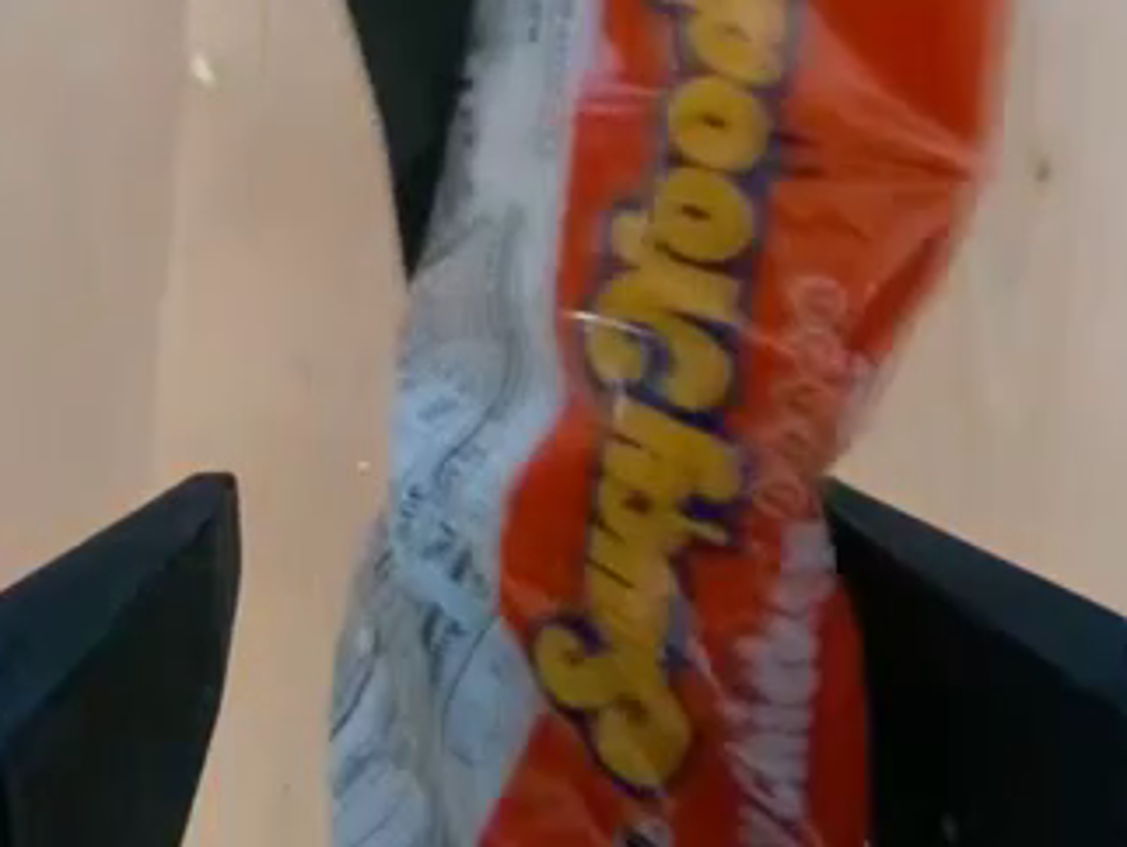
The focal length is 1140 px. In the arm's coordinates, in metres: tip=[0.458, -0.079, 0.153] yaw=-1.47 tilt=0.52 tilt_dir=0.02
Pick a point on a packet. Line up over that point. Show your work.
Packet: pixel (673, 309)
Where the gripper would land: (503, 517)
Error right in the image: about 0.008 m
Error up in the image: about 0.015 m
Image right, in the arm's axes = (cos(yaw), sin(yaw)) = (cos(-1.47), sin(-1.47)) = (0.101, -0.995)
Image up, in the arm's axes = (-sin(yaw), cos(yaw)) = (0.995, 0.101)
Move = error right * image right + error up * image up = 0.008 * (0.101, -0.995) + 0.015 * (0.995, 0.101) = (0.016, -0.006) m
Goal = tip + move = (0.458, -0.079) + (0.016, -0.006) = (0.474, -0.085) m
Distance to move = sqrt(0.016^2 + (-0.006)^2) = 0.017 m
Lined up before the move (within 0.02 m)? 0.017 < 0.02, so yes
